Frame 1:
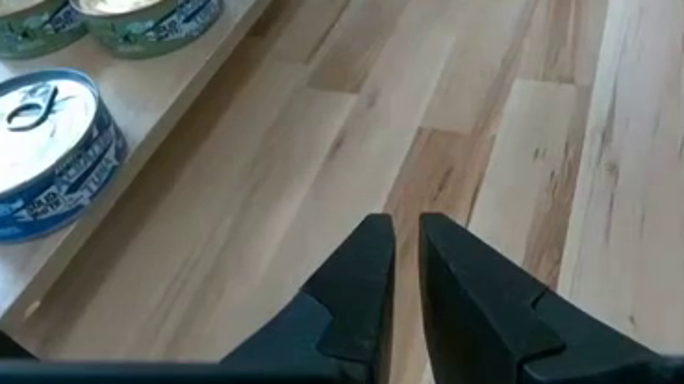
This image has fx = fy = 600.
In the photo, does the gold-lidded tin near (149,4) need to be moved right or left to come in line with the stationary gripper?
Right
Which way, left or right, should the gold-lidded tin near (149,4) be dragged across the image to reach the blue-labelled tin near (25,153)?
Left
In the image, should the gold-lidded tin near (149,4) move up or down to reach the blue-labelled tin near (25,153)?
Down
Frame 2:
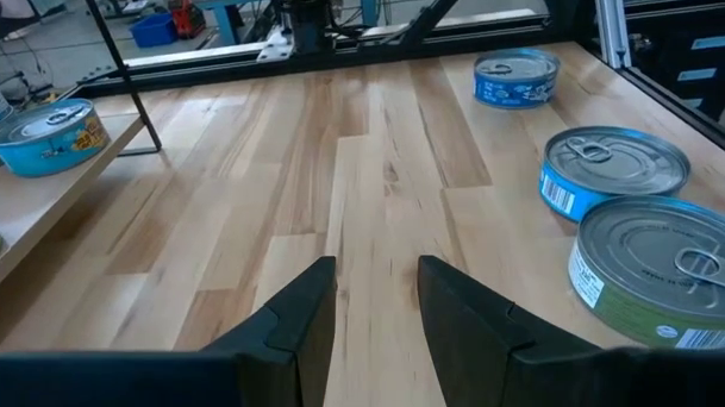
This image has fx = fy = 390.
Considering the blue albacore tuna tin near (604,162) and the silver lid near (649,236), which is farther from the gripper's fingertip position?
The blue albacore tuna tin
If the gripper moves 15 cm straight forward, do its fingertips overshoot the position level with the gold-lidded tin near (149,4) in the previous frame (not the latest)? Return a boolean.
False
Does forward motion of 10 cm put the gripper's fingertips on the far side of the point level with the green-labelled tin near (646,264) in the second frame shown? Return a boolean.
True
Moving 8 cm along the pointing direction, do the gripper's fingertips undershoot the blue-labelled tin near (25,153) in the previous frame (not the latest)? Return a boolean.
True
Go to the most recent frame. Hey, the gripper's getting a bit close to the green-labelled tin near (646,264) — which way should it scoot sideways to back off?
Left
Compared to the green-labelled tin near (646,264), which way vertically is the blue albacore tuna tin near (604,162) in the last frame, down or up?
Up
